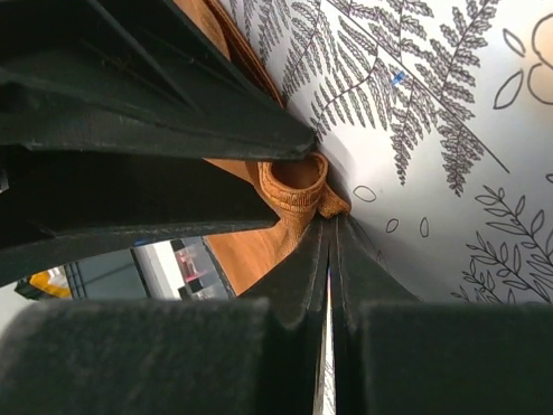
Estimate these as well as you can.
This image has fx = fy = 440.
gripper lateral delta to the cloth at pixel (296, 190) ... left: 1.0 cm
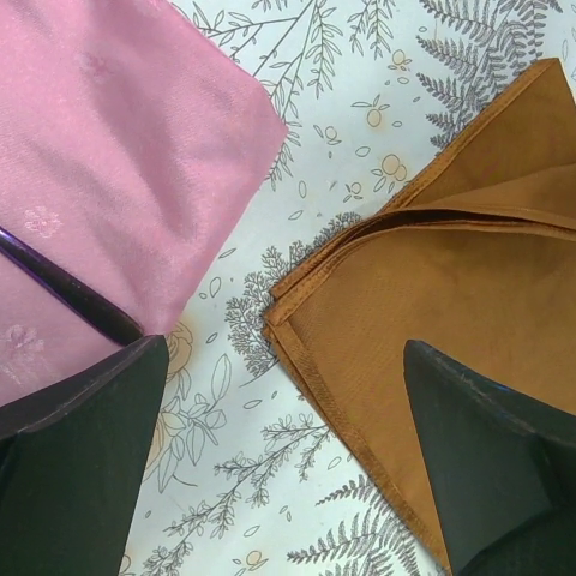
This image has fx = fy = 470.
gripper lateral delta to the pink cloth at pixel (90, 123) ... left: 6.8 cm
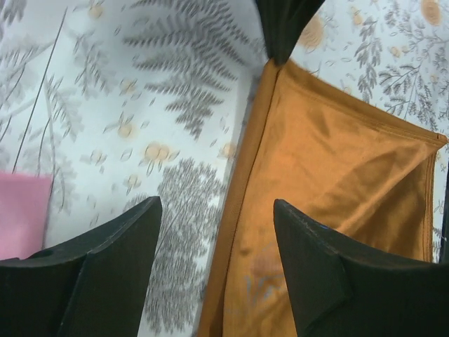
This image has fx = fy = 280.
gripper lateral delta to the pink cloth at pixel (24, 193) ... left: 10.3 cm
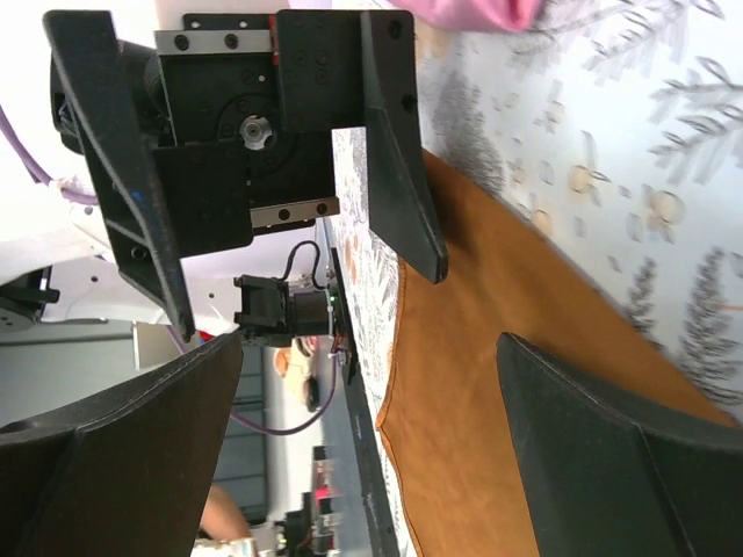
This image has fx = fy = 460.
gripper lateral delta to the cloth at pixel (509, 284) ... right: 5.4 cm
